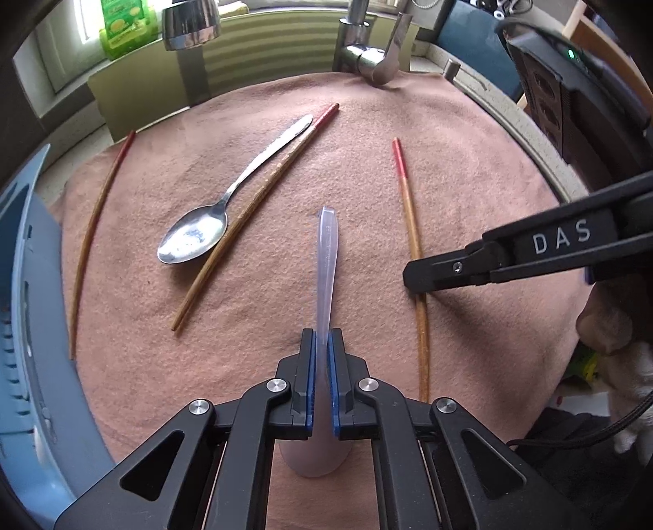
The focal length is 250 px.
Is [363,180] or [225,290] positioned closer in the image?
[225,290]

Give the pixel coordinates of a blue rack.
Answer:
(25, 285)

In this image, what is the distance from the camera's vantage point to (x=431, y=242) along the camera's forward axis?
157mm

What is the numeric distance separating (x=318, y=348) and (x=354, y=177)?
0.118 metres

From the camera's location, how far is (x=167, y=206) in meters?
0.146

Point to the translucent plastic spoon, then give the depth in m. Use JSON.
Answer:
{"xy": [327, 253], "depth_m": 0.143}

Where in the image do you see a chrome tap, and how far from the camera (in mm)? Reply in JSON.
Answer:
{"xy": [369, 60], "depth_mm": 204}

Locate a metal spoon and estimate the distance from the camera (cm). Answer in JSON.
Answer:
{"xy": [195, 237], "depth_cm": 13.4}

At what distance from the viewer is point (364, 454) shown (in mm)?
107

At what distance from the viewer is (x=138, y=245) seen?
0.135 meters

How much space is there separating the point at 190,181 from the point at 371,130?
0.506ft

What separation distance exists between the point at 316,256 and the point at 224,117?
0.165m

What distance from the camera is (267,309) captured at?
13.0cm

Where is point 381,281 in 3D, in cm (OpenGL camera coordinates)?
(3.5, -0.6, -14.3)

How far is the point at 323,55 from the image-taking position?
261 mm

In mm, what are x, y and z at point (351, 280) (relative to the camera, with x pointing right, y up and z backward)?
(17, -5, -141)

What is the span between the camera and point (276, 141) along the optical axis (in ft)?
0.573

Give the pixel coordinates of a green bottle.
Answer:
(122, 25)

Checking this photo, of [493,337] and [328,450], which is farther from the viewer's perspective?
[493,337]

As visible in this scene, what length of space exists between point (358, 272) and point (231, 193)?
3.80 inches

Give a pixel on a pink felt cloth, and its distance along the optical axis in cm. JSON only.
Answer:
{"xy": [449, 171], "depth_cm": 18.9}

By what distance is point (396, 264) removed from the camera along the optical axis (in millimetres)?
148
